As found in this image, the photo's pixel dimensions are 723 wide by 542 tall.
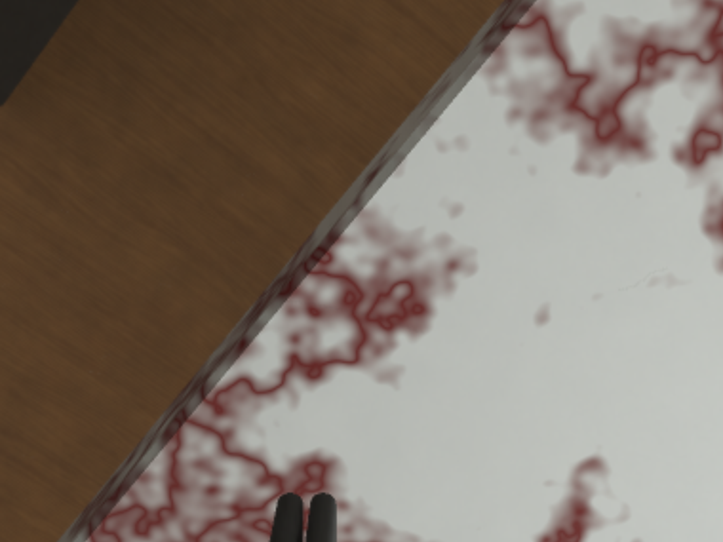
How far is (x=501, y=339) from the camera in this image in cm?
18.3

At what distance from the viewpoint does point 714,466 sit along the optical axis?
0.193 m

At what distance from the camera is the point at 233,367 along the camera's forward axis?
185mm

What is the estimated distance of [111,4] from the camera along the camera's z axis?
100.7 cm

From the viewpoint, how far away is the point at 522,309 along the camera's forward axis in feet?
0.593

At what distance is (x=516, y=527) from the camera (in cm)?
19.9

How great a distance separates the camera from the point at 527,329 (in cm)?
18.2

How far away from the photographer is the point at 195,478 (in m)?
0.194

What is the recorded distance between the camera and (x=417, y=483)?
0.639 ft
